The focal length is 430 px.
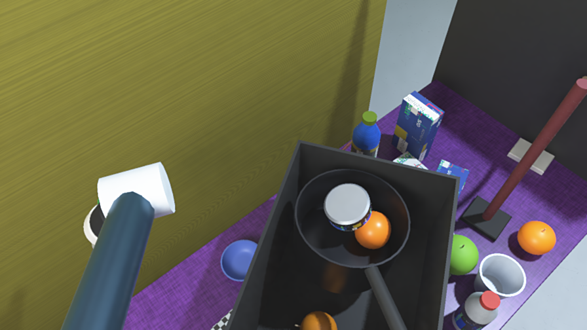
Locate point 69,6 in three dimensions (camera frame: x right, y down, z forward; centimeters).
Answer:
(-34.3, -24.3, 65.6)

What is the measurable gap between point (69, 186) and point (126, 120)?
7.27 inches

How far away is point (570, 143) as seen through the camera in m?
0.977

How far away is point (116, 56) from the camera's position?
2.510 feet

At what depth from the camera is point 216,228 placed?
1.410 m

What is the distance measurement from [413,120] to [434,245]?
286 mm

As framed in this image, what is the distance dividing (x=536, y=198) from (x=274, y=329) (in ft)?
2.156

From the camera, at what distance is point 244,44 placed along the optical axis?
0.954 meters

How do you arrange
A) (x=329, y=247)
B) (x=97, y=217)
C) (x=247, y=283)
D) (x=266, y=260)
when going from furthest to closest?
(x=329, y=247) → (x=266, y=260) → (x=247, y=283) → (x=97, y=217)

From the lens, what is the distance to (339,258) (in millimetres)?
809

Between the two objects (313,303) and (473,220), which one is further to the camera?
(473,220)

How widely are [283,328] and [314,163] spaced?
0.327 metres

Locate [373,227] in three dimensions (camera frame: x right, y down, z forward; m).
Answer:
(0.146, 0.113, 0.777)

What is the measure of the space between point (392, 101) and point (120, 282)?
2066mm

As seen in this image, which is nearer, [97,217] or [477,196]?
[97,217]

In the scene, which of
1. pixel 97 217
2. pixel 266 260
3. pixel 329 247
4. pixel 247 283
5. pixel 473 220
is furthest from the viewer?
pixel 473 220

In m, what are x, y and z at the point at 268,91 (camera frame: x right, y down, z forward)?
(-0.066, -0.192, 1.119)

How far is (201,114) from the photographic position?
1.009 metres

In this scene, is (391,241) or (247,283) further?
(391,241)

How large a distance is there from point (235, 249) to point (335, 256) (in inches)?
9.06

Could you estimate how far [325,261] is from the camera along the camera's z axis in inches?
27.26

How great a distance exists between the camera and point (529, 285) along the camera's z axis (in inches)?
34.16

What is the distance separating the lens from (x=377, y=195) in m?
0.825
